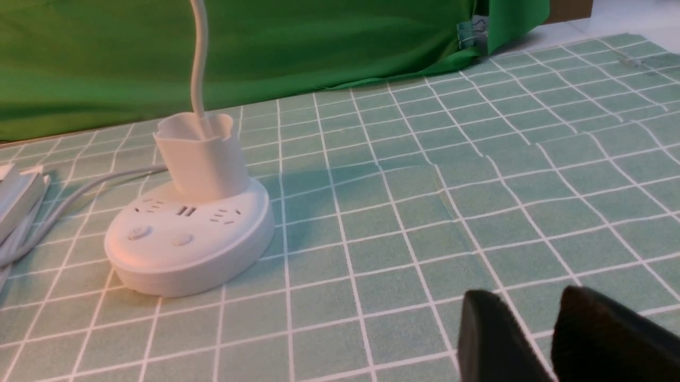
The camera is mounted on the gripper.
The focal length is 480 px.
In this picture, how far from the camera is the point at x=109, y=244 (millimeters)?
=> 376 mm
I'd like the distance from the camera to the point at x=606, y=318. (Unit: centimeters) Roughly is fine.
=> 10 cm
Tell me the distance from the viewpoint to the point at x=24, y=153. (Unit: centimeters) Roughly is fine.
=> 60 cm
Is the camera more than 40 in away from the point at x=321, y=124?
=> no
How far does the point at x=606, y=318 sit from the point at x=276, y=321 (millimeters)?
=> 251 mm
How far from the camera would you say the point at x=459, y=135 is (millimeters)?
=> 494 mm
